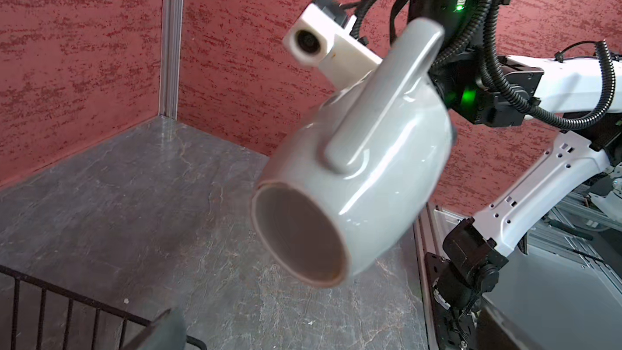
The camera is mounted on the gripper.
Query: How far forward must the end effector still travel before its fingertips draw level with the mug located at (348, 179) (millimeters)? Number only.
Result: 34
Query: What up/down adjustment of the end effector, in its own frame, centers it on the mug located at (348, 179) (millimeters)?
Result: up 30
